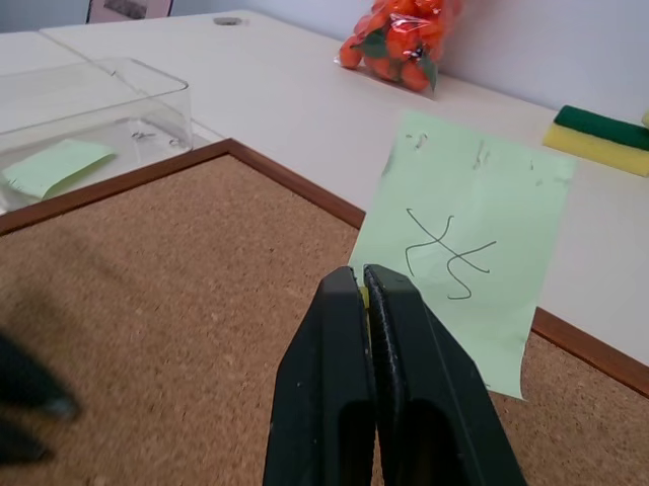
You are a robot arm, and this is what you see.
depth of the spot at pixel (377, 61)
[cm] 51.3 cm
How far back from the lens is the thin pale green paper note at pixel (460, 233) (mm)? 111 mm
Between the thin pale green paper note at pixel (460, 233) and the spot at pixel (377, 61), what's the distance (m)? 0.466 m
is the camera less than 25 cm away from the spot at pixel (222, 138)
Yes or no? no
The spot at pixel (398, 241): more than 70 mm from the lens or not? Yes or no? yes
